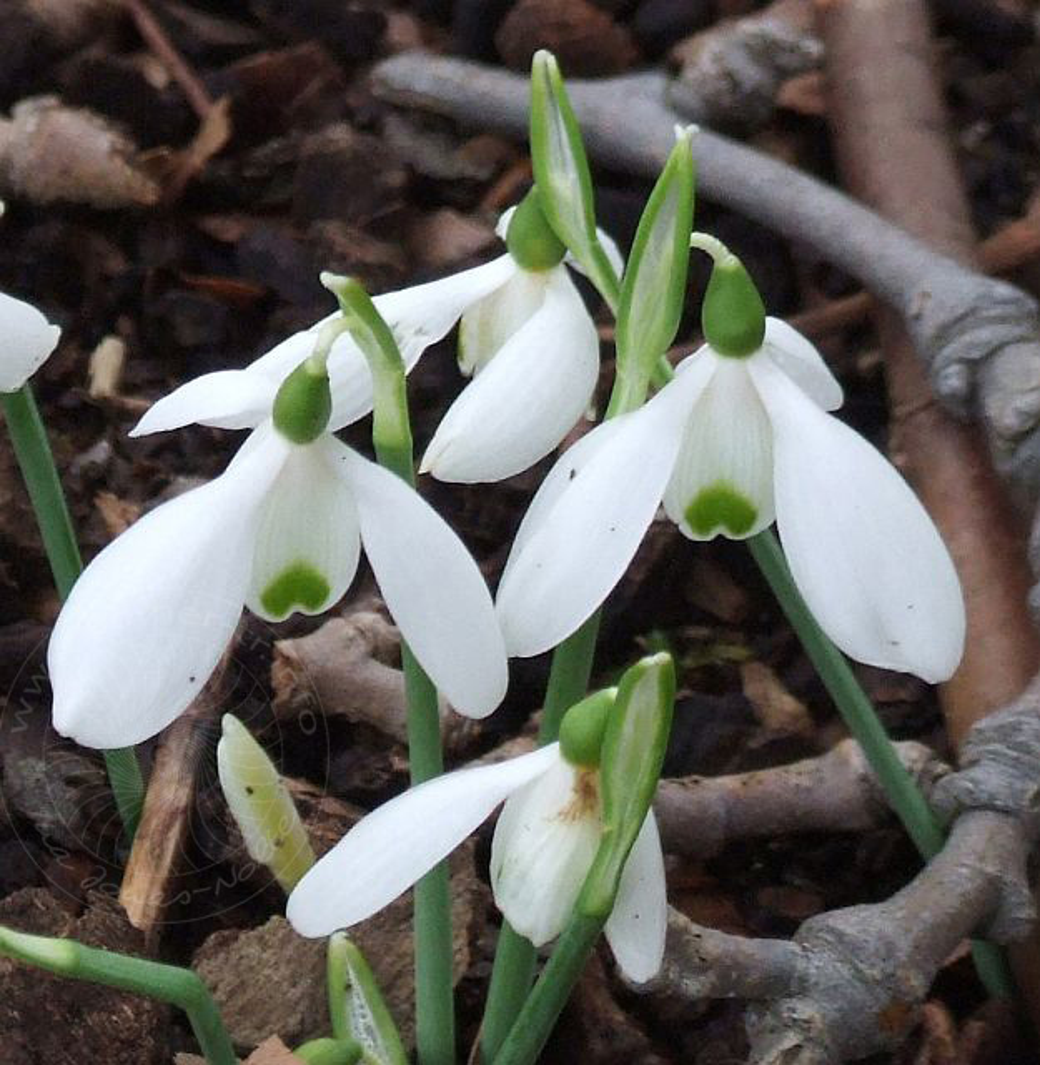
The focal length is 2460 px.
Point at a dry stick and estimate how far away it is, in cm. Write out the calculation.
Position in the image: (170, 807)
Edges: (137, 927), (237, 638)
Size in pixels = sqrt((237 - 137)^2 + (927 - 638)^2) = 306 px
Actual size: about 3.2 cm
Distance from the camera = focal length * actual size / size in pixels = 2460 * 3.2 / 306 = 25.7 cm
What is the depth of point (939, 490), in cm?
30.1
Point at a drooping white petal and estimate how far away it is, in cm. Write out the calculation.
Position in the image: (859, 539)
Edges: (762, 363), (939, 679)
Size in pixels = sqrt((939 - 762)^2 + (679 - 363)^2) = 362 px
Actual size: about 2.8 cm
Distance from the camera = focal length * actual size / size in pixels = 2460 * 2.8 / 362 = 19.0 cm
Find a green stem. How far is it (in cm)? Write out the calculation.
Position in the image: (867, 736)
Edges: (757, 536), (1010, 992)
Size in pixels = sqrt((1010 - 757)^2 + (992 - 536)^2) = 521 px
Actual size: about 5.2 cm
Distance from the camera = focal length * actual size / size in pixels = 2460 * 5.2 / 521 = 24.6 cm
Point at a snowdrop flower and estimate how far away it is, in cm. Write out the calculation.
Position in the image: (737, 490)
Edges: (558, 466), (937, 533)
Size in pixels = sqrt((937 - 558)^2 + (533 - 466)^2) = 385 px
Actual size: about 3.0 cm
Distance from the camera = focal length * actual size / size in pixels = 2460 * 3.0 / 385 = 19.2 cm
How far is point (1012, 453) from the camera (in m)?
0.280
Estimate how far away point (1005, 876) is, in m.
0.243
